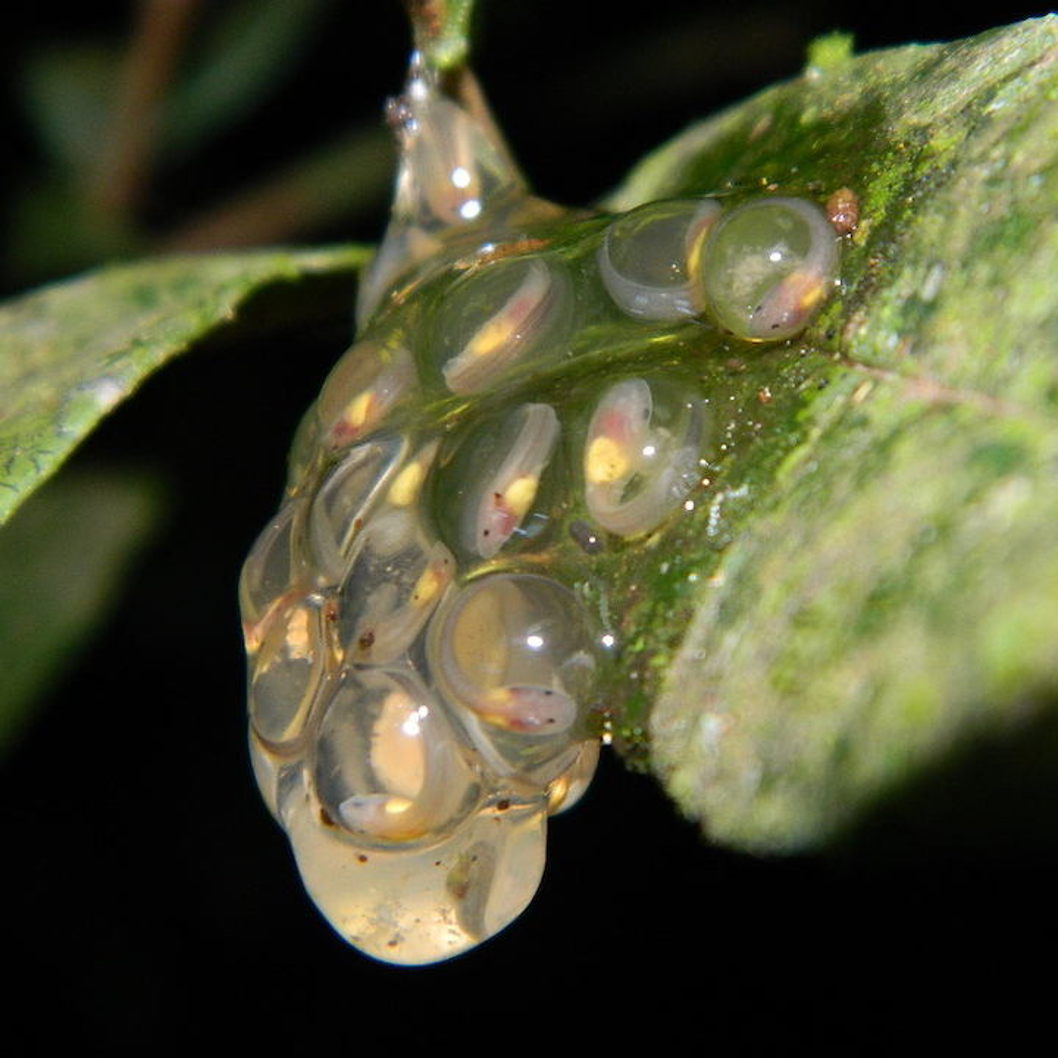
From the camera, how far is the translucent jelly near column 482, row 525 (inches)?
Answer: 2.7 in
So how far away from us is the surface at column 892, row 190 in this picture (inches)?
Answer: 2.7 in
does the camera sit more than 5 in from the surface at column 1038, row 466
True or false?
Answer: False
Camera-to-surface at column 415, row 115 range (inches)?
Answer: 3.3 in
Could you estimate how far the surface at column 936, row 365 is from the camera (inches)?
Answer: 2.5 in
